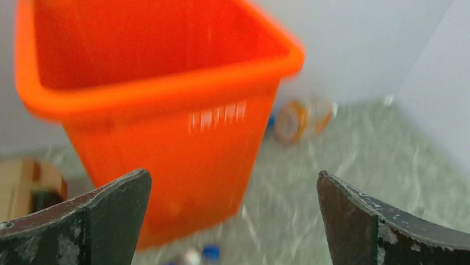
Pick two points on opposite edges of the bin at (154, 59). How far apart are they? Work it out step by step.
Physical size ≈ 25.7 cm
Edge pixels: (36, 115), (269, 113)
Size in pixels = √((269 − 36)² + (115 − 113)²) = 233 px
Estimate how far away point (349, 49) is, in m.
0.773
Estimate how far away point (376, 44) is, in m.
0.793
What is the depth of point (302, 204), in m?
0.645
